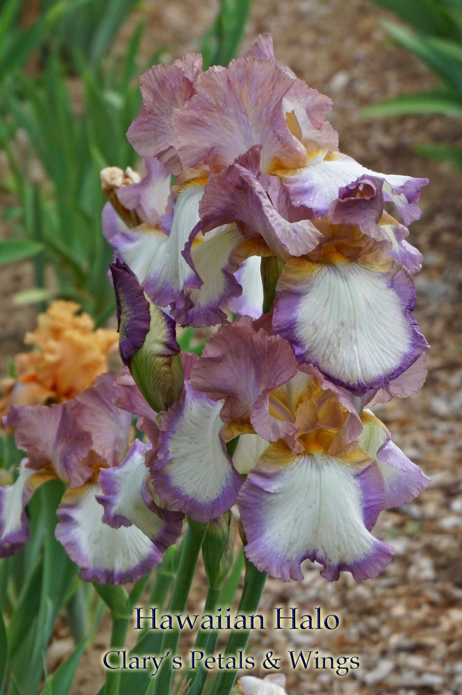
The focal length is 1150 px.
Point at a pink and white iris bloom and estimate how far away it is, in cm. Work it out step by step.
Location: (277, 456)
Endpoints: (127, 375), (390, 547)
Span in the image = √((390 - 127)² + (547 - 375)²) = 314 px
Physical span ≈ 14.7 cm
Distance from the camera = focal length · physical span / span in the image = 1150 · 14.7 / 314 = 53.8 cm
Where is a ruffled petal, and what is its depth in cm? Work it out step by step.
Location: (349, 319)
Endpoints: (279, 280), (417, 358)
Span in the image = √((417 - 279)² + (358 - 280)²) = 159 px
Physical span ≈ 7.1 cm
Distance from the camera = focal length · physical span / span in the image = 1150 · 7.1 / 159 = 51.4 cm
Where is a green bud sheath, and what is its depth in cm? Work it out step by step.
Location: (146, 340)
Endpoints: (117, 258), (168, 406)
Span in the image = √((168 - 117)² + (406 - 258)²) = 157 px
Physical span ≈ 7.5 cm
Distance from the camera = focal length · physical span / span in the image = 1150 · 7.5 / 157 = 54.9 cm
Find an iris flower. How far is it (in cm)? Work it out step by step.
Location: (275, 213)
Endpoints: (150, 71), (413, 379)
Span in the image = √((413 - 150)² + (379 - 71)²) = 405 px
Physical span ≈ 18.7 cm
Distance from the camera = focal length · physical span / span in the image = 1150 · 18.7 / 405 = 53.1 cm
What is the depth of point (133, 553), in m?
0.645
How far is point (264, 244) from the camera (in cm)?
53.4
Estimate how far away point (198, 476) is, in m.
0.540
